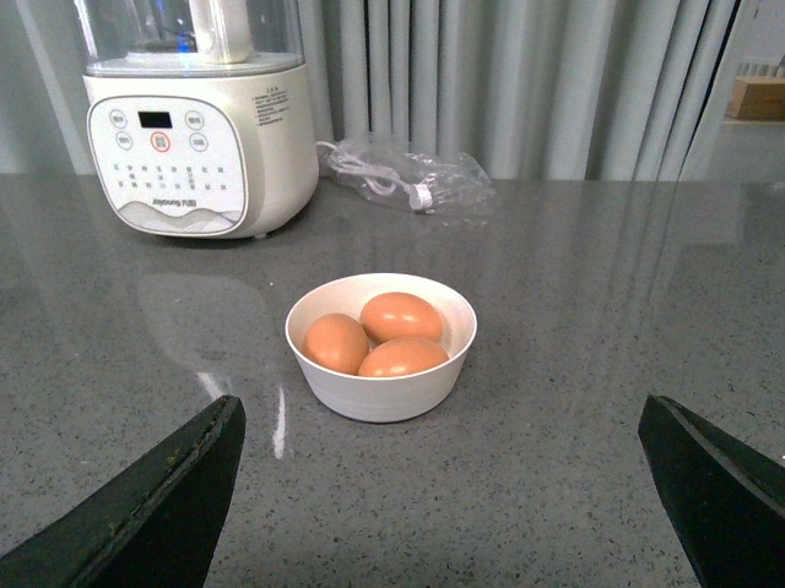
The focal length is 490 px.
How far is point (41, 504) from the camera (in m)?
0.247
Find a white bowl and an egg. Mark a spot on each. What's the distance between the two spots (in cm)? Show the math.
White bowl: at (405, 397), depth: about 27.6 cm
Egg: at (405, 355), depth: about 27.9 cm
Offset across the image: about 2.3 cm
Depth offset = 27.9 - 27.6 = 0.3 cm
Distance = sqrt(offset across the image^2 + depth offset^2) = sqrt(2.3^2 + 0.3^2) = 2.3 cm
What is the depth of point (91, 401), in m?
0.312
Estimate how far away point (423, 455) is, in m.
0.273
